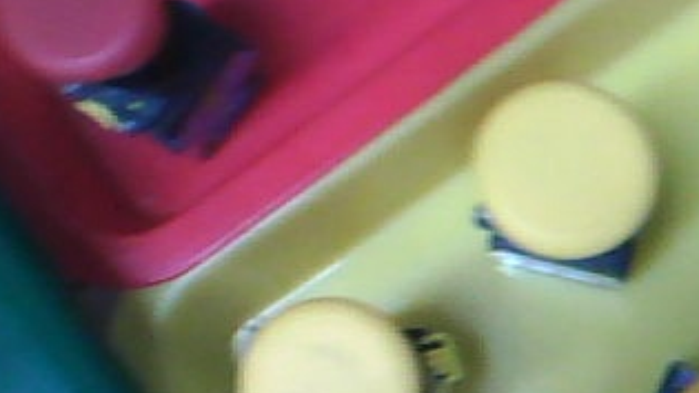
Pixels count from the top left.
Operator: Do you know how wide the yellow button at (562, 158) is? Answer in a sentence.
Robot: The yellow button at (562, 158) is roughly 37mm across.
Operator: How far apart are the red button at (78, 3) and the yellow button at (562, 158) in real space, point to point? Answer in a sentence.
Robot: The red button at (78, 3) and the yellow button at (562, 158) sit about 112mm from each other.
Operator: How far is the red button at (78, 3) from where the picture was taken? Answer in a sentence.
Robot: The red button at (78, 3) is at a depth of 243mm.
